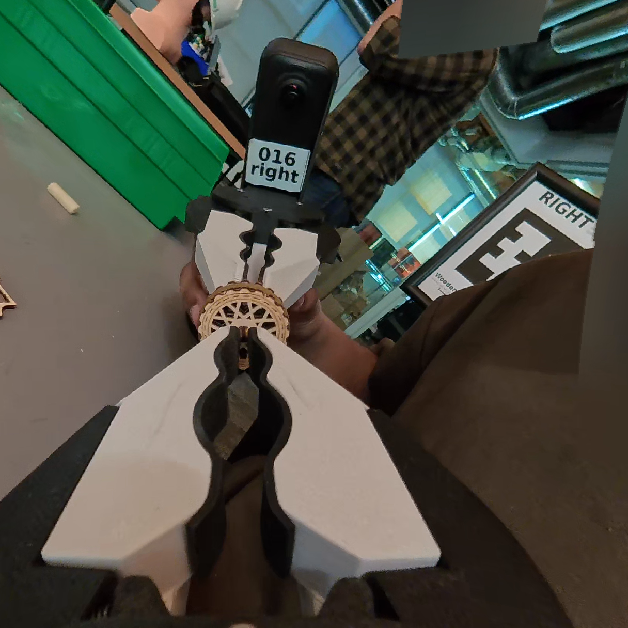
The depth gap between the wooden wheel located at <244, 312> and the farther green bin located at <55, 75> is 9.5 inches.
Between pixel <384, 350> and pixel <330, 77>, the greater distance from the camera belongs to pixel <384, 350>.
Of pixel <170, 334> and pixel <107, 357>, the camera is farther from pixel <170, 334>.
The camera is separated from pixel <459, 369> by 11.2 inches.
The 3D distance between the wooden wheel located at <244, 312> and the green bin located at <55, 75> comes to 15.6 inches.
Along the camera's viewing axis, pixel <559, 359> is 9.8 inches out.
